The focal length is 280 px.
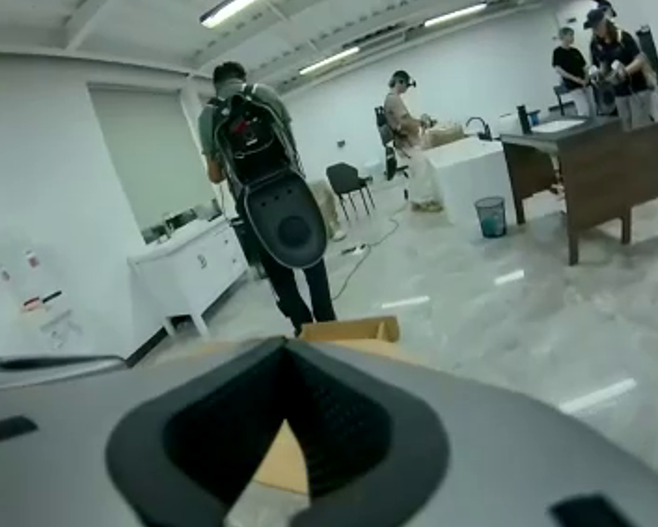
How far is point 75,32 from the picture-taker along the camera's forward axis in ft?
3.81

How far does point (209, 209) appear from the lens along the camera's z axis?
337.9cm

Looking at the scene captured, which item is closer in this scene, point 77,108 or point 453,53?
point 77,108

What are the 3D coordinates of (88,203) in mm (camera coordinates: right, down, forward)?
(-1893, -398, 1723)

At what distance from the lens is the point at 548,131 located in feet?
4.46

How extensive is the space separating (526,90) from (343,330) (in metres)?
5.41

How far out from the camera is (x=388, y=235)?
2899mm

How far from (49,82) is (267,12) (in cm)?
250.7

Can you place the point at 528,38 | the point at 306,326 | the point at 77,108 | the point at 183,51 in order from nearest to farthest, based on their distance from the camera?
1. the point at 306,326
2. the point at 77,108
3. the point at 183,51
4. the point at 528,38

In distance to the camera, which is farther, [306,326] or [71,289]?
[71,289]

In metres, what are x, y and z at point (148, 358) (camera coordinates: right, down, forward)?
(-1.459, 0.850, 2.065)

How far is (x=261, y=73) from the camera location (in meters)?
4.18

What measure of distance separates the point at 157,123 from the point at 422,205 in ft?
10.73

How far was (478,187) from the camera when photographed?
2.34 metres

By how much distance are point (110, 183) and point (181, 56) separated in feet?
6.90

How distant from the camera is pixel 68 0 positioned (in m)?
0.94

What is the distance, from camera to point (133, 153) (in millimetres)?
2296

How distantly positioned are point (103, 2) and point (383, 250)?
10.068 ft

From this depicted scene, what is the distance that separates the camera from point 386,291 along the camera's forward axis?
6.577 ft

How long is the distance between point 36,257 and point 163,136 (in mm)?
2160

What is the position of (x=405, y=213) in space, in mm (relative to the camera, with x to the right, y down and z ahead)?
(923, -581, 3318)

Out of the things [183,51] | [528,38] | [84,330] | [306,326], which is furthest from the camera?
[528,38]

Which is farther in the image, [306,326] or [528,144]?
[528,144]
